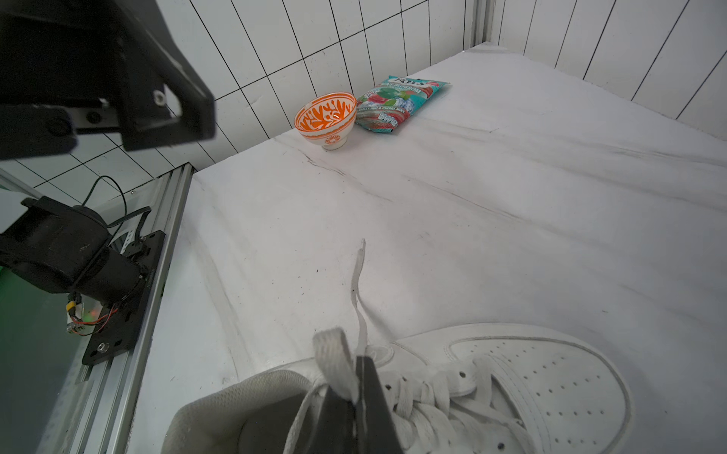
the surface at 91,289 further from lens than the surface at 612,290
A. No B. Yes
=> B.
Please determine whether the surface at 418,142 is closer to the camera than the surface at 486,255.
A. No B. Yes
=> A.
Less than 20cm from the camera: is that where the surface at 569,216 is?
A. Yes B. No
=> B.
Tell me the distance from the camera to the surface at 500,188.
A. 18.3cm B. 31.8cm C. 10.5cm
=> B.
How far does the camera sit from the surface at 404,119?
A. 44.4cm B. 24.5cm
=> A.
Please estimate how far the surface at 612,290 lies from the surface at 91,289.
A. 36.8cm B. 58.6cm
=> B.
